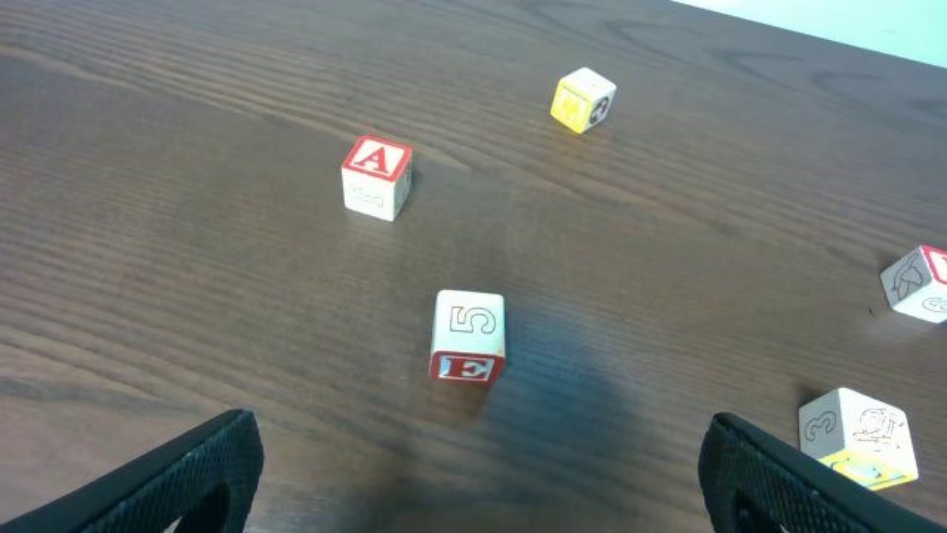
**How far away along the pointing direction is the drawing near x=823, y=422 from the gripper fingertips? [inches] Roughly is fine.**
Still 4 inches.

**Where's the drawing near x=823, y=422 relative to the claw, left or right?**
right

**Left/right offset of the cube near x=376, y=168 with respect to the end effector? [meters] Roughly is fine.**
Probably 0.05 meters left.

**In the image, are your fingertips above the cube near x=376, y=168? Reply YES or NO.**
NO.

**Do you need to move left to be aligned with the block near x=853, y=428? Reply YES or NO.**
NO

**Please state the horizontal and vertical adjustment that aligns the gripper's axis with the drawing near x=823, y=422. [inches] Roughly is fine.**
Move 6 inches right and 3 inches down.

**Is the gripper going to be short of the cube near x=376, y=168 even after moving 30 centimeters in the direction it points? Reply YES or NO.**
NO

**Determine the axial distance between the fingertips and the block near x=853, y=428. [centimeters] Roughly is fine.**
8 centimeters.

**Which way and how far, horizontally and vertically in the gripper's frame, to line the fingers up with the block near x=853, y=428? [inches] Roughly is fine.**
The gripper should go 6 inches right and 3 inches down.

